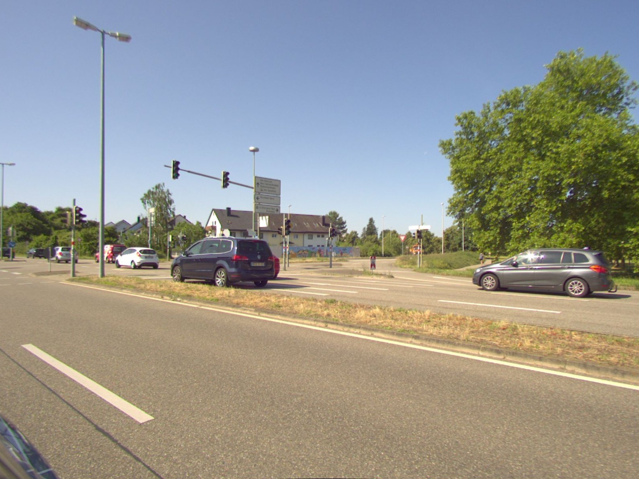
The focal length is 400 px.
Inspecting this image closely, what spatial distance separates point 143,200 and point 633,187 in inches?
2710

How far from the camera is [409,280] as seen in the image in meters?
20.5

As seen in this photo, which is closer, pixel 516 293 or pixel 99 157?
pixel 516 293

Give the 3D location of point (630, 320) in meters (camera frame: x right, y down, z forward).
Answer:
(6.17, 1.57, 7.77)

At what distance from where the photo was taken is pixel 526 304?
10393 millimetres

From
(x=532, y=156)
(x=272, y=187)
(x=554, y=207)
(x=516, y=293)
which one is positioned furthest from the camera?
(x=272, y=187)

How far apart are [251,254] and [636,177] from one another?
87.8 feet

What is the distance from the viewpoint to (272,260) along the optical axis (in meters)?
14.0

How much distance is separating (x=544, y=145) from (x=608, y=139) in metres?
3.84

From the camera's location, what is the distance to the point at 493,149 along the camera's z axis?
96.9 ft

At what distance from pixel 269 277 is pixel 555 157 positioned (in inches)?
861

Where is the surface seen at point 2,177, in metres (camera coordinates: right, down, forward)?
(-34.53, -6.55, 44.19)

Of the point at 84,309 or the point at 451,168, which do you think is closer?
the point at 84,309

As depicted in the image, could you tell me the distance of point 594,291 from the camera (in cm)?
1234

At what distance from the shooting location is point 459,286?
56.0ft

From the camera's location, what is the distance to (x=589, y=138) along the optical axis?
23049 millimetres

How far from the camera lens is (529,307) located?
9.66 metres

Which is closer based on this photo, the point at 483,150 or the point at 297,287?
the point at 297,287

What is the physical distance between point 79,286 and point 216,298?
7997 mm

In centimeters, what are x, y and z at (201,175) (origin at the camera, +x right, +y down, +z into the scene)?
(-792, -423, 2705)

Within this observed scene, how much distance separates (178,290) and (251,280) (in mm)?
2418

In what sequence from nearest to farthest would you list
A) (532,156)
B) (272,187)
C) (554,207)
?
(554,207), (532,156), (272,187)

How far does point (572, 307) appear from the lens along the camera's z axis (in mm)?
9924
